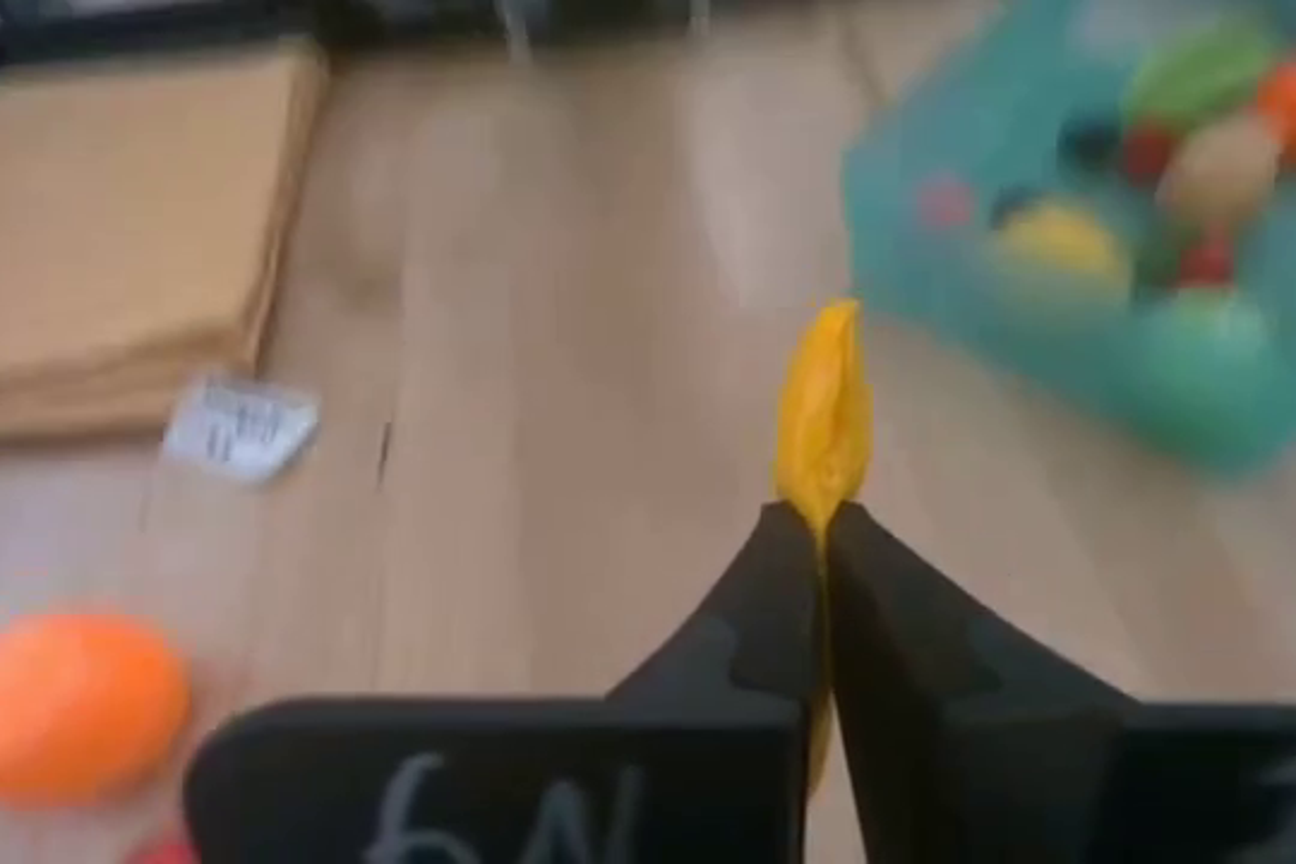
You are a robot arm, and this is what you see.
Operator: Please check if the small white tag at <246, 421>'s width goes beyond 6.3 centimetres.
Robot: nope
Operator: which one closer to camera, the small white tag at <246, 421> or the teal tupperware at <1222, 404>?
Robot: The teal tupperware is closest.
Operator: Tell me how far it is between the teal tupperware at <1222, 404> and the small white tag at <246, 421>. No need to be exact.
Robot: 35 centimetres or so.
